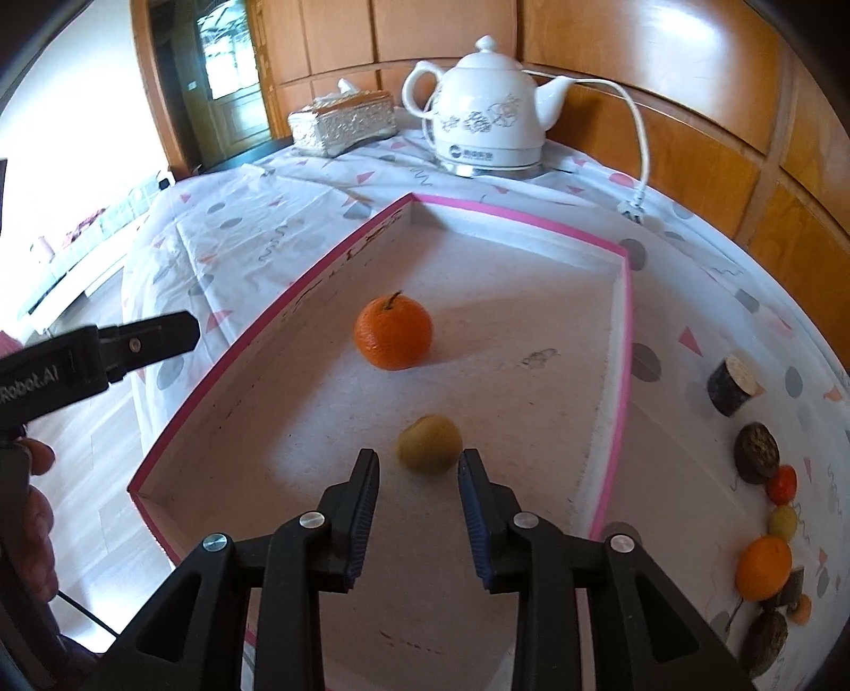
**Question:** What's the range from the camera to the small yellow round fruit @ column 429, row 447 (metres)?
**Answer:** Estimated at 0.130 m.

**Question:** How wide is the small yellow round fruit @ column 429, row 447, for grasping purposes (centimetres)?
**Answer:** 2.7 cm wide.

